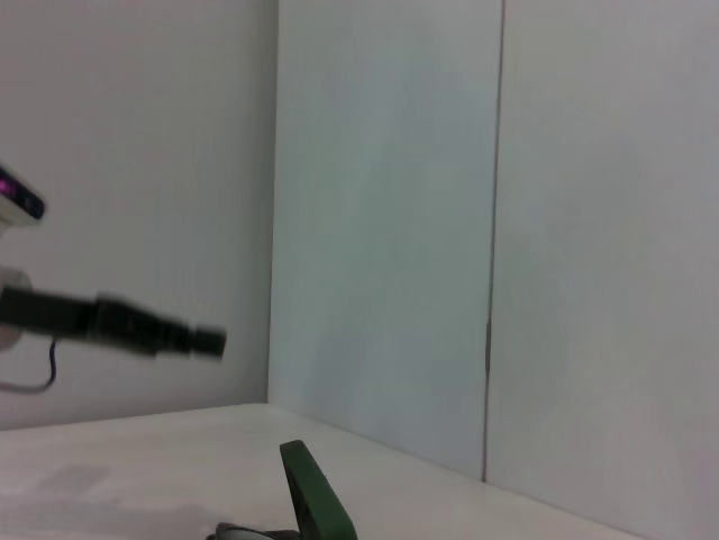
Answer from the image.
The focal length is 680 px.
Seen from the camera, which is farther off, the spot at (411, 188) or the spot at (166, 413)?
spot at (166, 413)

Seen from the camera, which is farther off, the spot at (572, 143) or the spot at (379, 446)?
spot at (379, 446)

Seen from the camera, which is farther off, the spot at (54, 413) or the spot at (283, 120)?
spot at (283, 120)

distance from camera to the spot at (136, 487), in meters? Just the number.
0.636

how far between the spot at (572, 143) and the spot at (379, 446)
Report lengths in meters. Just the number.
0.399

